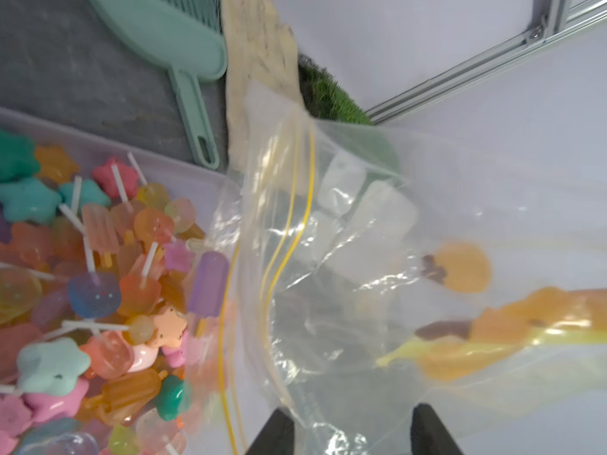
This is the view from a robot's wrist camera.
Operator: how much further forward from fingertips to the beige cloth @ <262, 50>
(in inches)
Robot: Approx. 13.9in.
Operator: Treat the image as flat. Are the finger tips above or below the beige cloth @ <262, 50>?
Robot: The finger tips appear below the beige cloth @ <262, 50> in the image.
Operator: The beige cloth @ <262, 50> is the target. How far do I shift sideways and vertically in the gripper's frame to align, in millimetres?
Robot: It's 99mm to the left and 134mm up.
